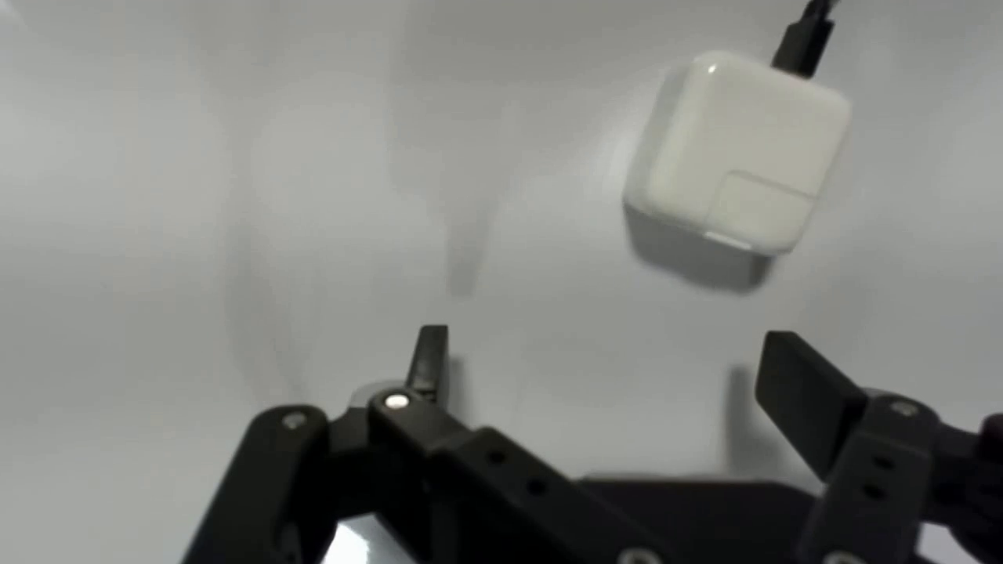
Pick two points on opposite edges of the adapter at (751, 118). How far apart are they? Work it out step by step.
Actual size: about 4.8 cm
Opposite edges: (664, 86), (837, 151)
Size in the image = sqrt((837 - 664)^2 + (151 - 86)^2) = 185 px
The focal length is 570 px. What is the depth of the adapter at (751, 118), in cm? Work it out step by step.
Depth = focal length * actual size / size in the image = 570 * 4.8 / 185 = 14.8 cm
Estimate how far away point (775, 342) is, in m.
0.152
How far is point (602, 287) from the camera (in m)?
0.182
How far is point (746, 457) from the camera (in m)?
0.200
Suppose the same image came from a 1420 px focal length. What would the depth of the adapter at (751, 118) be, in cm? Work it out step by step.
Depth = focal length * actual size / size in the image = 1420 * 4.8 / 185 = 36.8 cm
